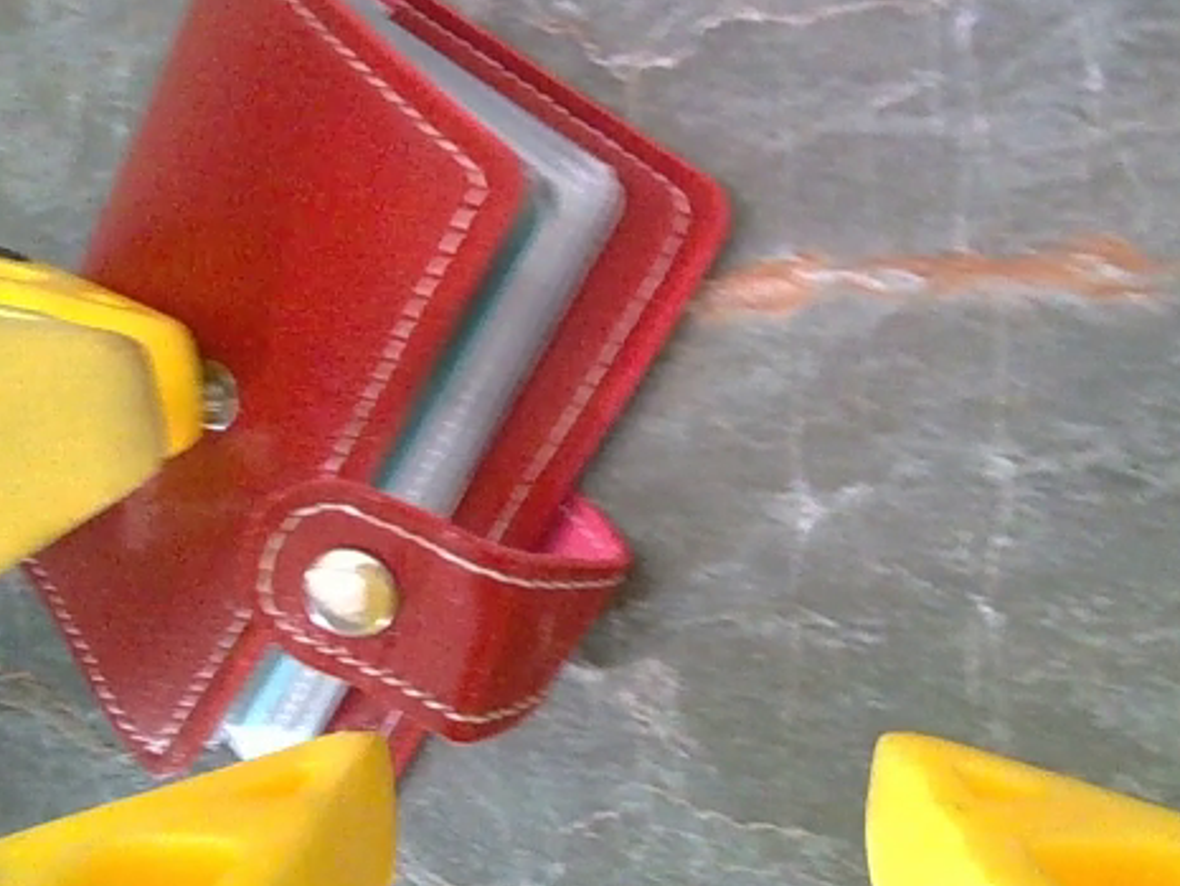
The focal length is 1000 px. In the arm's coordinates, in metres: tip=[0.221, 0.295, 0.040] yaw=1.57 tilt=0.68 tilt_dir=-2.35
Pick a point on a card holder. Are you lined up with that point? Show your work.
Card holder: at (305, 206)
Spot straight below the gripper: (737, 714)
Offset right in the picture ≈ -0.043 m
Offset up in the picture ≈ 0.058 m
Picture right, in the arm's axes = (cos(yaw), sin(yaw)) = (cos(1.57), sin(1.57)) = (0.001, 1.000)
Picture up, in the arm's axes = (-sin(yaw), cos(yaw)) = (-1.000, 0.001)
Move = offset right * picture right + offset up * picture up = -0.043 * (0.001, 1.000) + 0.058 * (-1.000, 0.001) = (-0.058, -0.043) m
Goal = tip + move = (0.221, 0.295) + (-0.058, -0.043) = (0.163, 0.252) m
Length of the move = sqrt((-0.058)^2 + (-0.043)^2) = 0.072 m
Lined up (within 0.02 m)? 0.072 >= 0.02, so no
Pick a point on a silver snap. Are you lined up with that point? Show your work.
Silver snap: at (351, 592)
Spot straight below the gripper: (737, 714)
Offset right in the picture ≈ -0.034 m
Offset up in the picture ≈ 0.015 m
Picture right, in the arm's axes = (cos(yaw), sin(yaw)) = (cos(1.57), sin(1.57)) = (0.001, 1.000)
Picture up, in the arm's axes = (-sin(yaw), cos(yaw)) = (-1.000, 0.001)
Move = offset right * picture right + offset up * picture up = -0.034 * (0.001, 1.000) + 0.015 * (-1.000, 0.001) = (-0.015, -0.034) m
Goal = tip + move = (0.221, 0.295) + (-0.015, -0.034) = (0.206, 0.261) m
Length of the move = sqrt((-0.015)^2 + (-0.034)^2) = 0.037 m
Lined up (within 0.02 m)? 0.037 >= 0.02, so no
